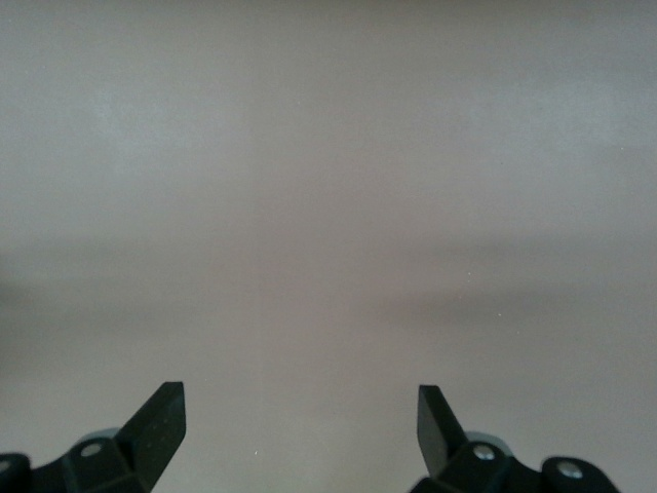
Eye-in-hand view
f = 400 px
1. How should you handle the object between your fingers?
There's no object there to handle.
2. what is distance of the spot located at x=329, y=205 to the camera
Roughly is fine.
54 centimeters
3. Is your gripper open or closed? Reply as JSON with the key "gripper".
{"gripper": "open"}
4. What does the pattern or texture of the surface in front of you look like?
It is plain and smooth, with soft blurry shadows and a few tiny pale specks.
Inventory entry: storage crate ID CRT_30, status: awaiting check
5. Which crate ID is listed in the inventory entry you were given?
CRT_30
